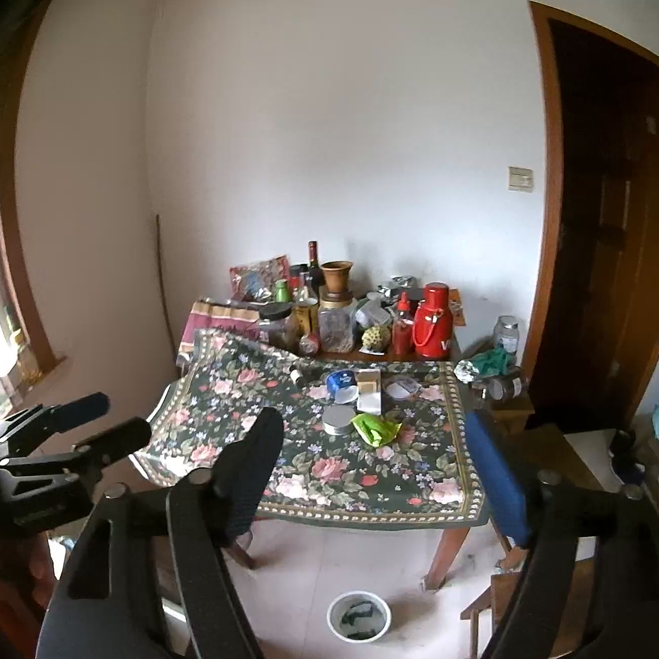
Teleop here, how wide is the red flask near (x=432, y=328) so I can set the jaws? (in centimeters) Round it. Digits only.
10

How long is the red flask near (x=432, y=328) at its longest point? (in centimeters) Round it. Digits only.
19

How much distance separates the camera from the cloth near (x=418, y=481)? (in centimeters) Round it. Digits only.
48

